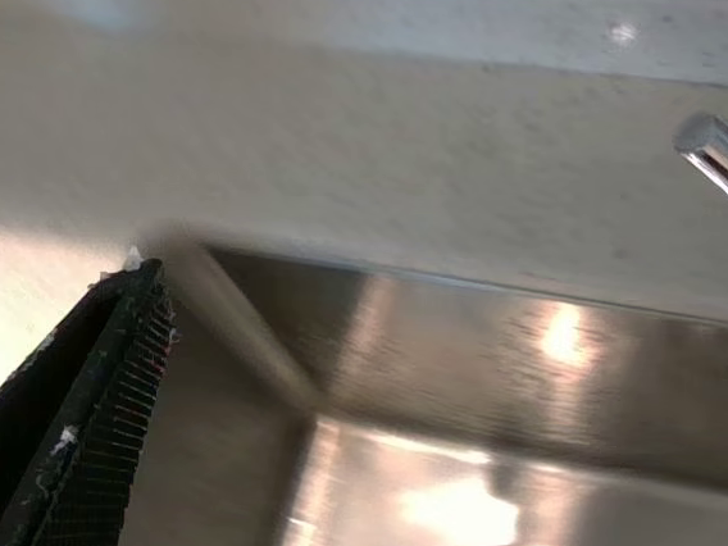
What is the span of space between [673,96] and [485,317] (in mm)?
113

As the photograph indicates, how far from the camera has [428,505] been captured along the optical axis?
19.19 inches

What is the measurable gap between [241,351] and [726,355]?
0.738 feet

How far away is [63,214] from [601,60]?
0.741ft

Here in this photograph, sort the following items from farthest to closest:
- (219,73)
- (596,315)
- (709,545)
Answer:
(709,545), (219,73), (596,315)

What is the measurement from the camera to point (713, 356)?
0.31 metres

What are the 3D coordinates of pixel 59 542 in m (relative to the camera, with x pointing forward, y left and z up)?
(0.083, 0.030, -0.027)

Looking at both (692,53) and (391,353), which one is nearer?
(692,53)

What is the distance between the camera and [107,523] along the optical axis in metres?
0.10

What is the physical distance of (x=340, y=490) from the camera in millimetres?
501

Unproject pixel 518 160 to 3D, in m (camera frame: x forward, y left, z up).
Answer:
(0.323, -0.060, 0.043)

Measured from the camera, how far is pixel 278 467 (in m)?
0.48

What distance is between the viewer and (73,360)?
0.332 ft

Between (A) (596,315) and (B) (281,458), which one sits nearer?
(A) (596,315)

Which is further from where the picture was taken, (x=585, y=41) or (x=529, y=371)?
(x=529, y=371)

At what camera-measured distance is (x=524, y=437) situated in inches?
18.19

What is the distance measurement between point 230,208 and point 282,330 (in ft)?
0.29

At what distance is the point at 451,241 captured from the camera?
12.45 inches

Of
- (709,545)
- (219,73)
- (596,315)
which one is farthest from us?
(709,545)

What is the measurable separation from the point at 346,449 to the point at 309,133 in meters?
0.23

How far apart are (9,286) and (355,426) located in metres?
0.23

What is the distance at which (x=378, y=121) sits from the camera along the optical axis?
1.125ft

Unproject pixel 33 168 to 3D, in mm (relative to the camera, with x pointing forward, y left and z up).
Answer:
(364, 139, 44)
